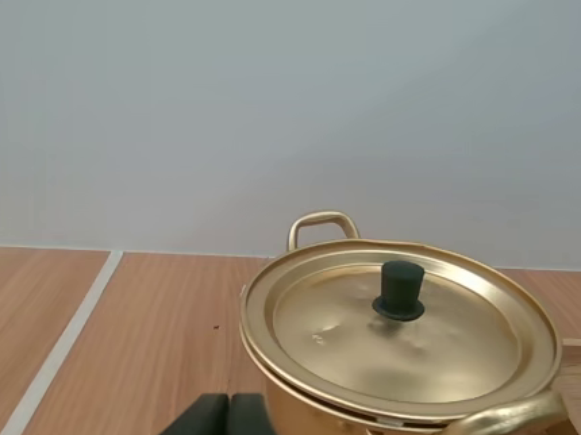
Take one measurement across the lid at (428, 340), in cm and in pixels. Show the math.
Real span ≈ 16.8 cm
Edges: (253, 280), (548, 382)
Span in the image = √((548 - 253)² + (382 - 280)²) = 312 px
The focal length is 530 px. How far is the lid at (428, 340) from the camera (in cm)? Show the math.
Distance = focal length · real span / span in the image = 530 · 16.8 / 312 = 28.5 cm
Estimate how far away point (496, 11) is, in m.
0.391
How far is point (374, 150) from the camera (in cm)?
44.8
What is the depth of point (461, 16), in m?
0.392
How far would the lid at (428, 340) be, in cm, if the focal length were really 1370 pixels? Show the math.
Distance = focal length · real span / span in the image = 1370 · 16.8 / 312 = 73.8 cm
